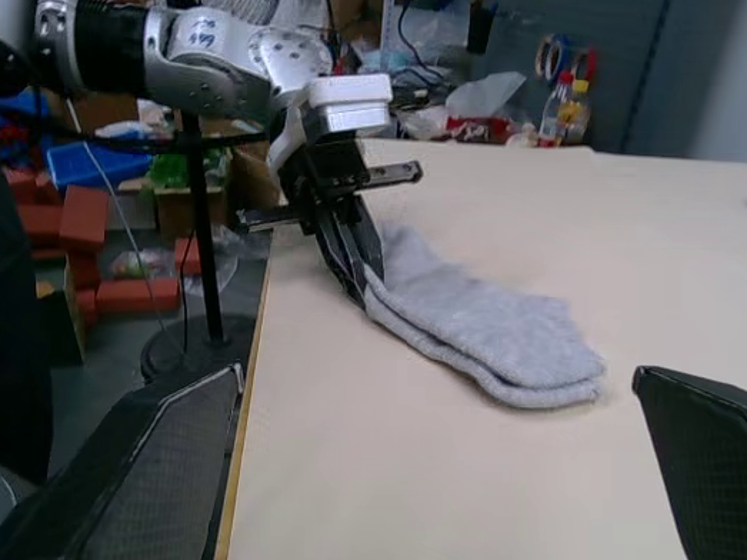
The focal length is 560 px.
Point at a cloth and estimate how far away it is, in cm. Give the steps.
Location: (516, 343)
Edge pixels: (365, 271), (597, 382)
Size in pixels = √((597 - 365)² + (382 - 271)²) = 257 px
Physical size ≈ 15.2 cm
Distance = focal length × physical size / size in pixels = 560 × 15.2 / 257 = 33.1 cm
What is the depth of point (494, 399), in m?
0.268
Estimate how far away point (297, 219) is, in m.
0.378
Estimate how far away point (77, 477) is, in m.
0.062
